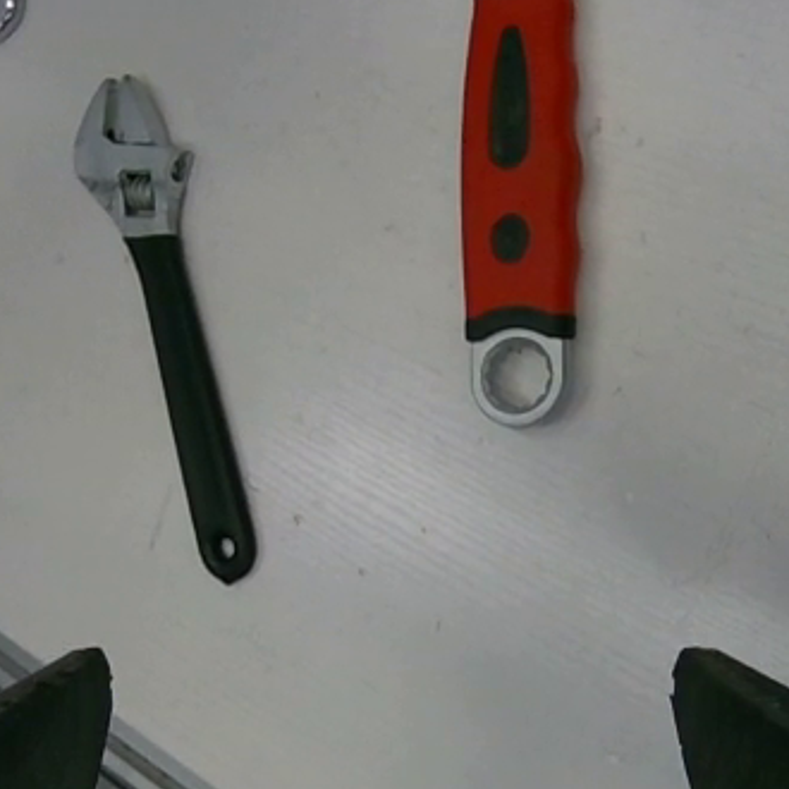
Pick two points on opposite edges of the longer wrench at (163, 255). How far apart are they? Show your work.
Actual size ≈ 17.9 cm
Edges: (107, 80), (255, 537)
Size in the image = √((255 − 107)² + (537 − 80)²) = 480 px
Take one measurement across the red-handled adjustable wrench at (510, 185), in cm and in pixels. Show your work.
Actual size ≈ 3.4 cm
Edges: (465, 185), (579, 185)
Size in the image = 579 − 465 = 114 px
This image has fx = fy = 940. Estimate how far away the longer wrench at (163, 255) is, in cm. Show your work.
Distance from the camera = focal length × actual size / size in the image = 940 × 17.9 / 480 = 35.1 cm
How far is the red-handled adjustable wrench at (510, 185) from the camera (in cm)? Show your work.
Distance from the camera = focal length × actual size / size in the image = 940 × 3.4 / 114 = 28.0 cm
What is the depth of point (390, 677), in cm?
32.2
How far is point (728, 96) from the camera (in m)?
0.26
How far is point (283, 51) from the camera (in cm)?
32.0
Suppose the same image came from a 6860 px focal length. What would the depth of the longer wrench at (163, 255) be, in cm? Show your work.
Distance from the camera = focal length × actual size / size in the image = 6860 × 17.9 / 480 = 255.8 cm
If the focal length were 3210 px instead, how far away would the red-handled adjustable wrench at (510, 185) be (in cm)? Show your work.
Distance from the camera = focal length × actual size / size in the image = 3210 × 3.4 / 114 = 95.7 cm
